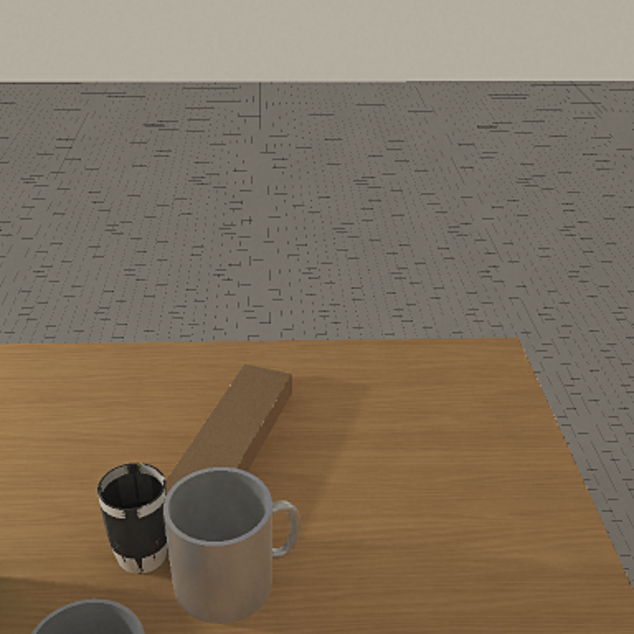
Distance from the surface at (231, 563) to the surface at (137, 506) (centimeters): 15.6
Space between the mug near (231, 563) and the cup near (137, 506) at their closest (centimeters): 1.1
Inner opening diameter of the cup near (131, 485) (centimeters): 5.9
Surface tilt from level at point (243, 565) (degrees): 90
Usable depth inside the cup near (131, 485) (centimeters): 9.0
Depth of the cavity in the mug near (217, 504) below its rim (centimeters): 10.1
